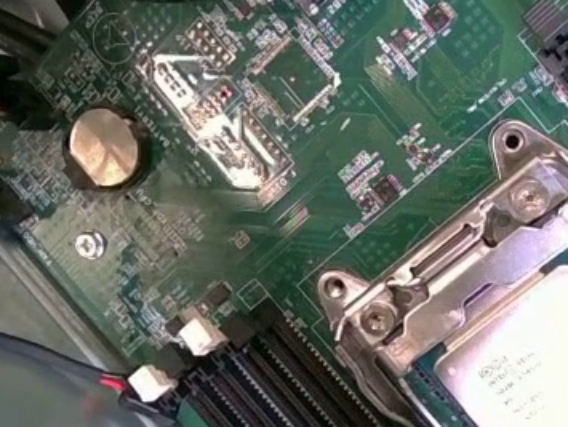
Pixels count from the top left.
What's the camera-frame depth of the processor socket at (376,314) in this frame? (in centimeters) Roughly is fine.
The camera is 15 cm from the processor socket at (376,314).

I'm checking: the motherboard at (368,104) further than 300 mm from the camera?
No

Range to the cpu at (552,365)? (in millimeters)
Looks like 137 mm.

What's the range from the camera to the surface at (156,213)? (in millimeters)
Somewhere near 172 mm.

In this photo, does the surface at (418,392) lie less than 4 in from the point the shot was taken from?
No

